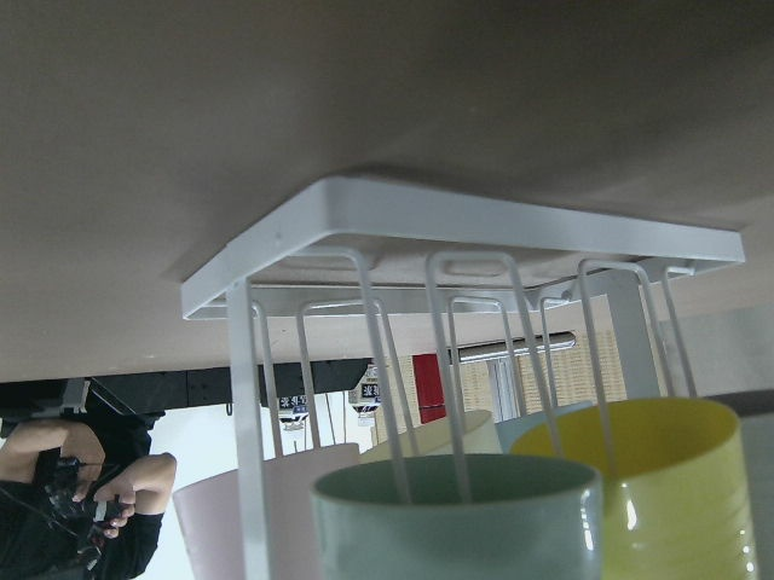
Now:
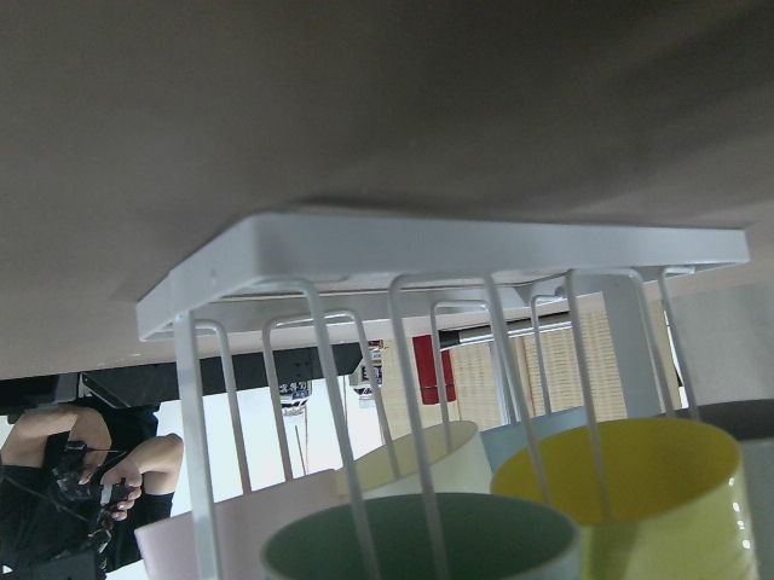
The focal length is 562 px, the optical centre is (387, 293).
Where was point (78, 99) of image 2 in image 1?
[236, 48]
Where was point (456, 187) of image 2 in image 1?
[498, 161]
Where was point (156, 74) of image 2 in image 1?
[303, 28]
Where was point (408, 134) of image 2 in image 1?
[472, 100]
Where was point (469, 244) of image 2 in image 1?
[501, 221]
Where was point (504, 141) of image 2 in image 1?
[547, 113]
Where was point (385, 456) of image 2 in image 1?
[406, 439]
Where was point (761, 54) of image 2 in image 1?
[759, 39]
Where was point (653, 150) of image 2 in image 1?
[667, 131]
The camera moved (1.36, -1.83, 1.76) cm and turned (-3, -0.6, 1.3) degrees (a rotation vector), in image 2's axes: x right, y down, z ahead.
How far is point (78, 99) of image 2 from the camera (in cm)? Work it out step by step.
Match in image 1: (236, 48)
Lens distortion: small
Corrected for the turn = (236, 48) rotated by (3, 0.6, -1.3) degrees = (233, 16)
Disparity in x = 233 - 78 = 155 px
Pixels from centre = 233 - 387 = -154 px
Depth = (focal length × move right - pixels from centre × move ahead) / disparity = (562 × 1.36 - (-154) × 1.76) / 155 = (764.32 - (-271.04)) / 155 = 1035.36 / 155 = 6.7 cm
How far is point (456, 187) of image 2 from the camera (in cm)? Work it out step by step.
Match in image 1: (498, 161)
Lens distortion: small
Corrected for the turn = (498, 161) rotated by (3, 0.6, -1.3) degrees = (502, 127)
Disparity in y = 127 - 187 = -60 px
Pixels from centre = 127 - 293 = -166 px
Depth = (focal length × move down - pixels from centre × move ahead) / disparity = (562 × (-1.83) - (-166) × 1.76) / (-60) = (-1028.46 - (-292.16)) / (-60) = -736.3 / (-60) = 12.3 cm
